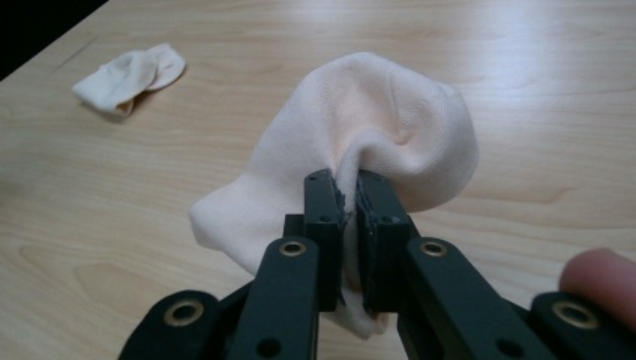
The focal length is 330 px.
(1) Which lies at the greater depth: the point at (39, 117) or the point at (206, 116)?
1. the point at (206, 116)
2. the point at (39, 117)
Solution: 2. the point at (39, 117)
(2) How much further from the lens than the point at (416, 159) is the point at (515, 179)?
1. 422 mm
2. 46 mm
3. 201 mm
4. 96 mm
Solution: 4. 96 mm
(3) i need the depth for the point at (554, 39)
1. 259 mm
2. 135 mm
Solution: 1. 259 mm
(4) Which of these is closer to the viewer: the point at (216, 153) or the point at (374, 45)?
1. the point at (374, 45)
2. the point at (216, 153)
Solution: 2. the point at (216, 153)
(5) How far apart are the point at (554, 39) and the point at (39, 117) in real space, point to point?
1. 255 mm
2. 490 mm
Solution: 2. 490 mm
